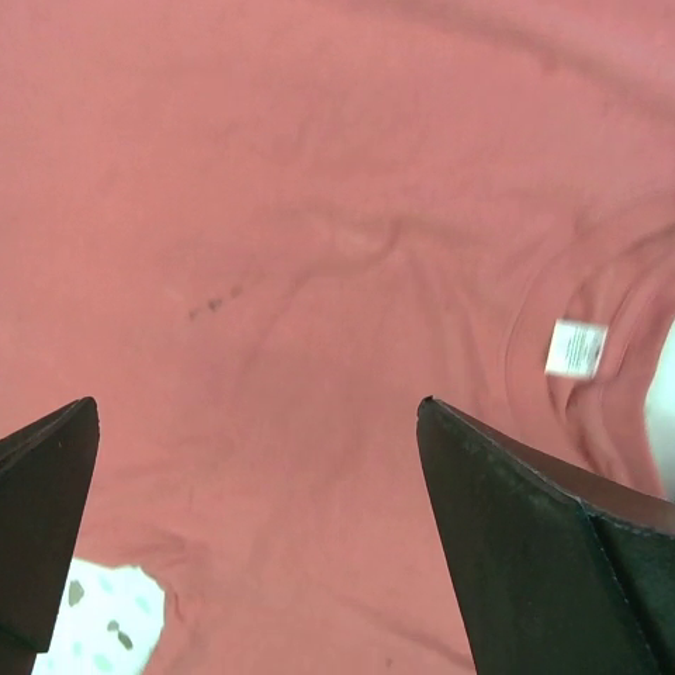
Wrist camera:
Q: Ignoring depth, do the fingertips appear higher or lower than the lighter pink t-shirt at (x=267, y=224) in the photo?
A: lower
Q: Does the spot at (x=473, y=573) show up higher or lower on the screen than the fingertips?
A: lower
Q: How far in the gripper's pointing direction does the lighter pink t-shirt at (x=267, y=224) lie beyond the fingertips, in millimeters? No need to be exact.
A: 171
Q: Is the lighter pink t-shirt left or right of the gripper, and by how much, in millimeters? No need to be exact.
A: right 5
